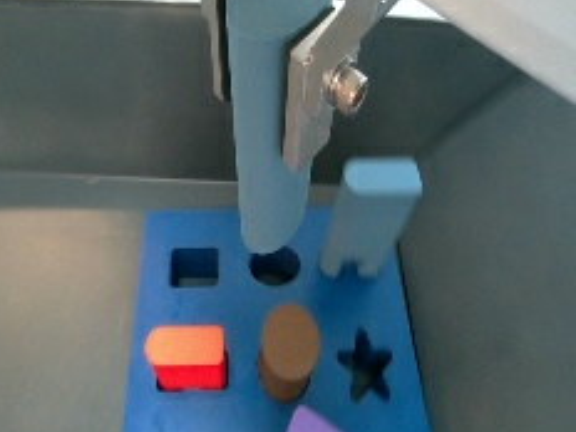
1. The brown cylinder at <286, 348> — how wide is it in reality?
1.5 inches
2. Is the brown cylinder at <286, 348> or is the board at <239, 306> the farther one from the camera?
The board
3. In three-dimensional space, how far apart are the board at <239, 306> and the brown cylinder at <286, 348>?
2.9 inches
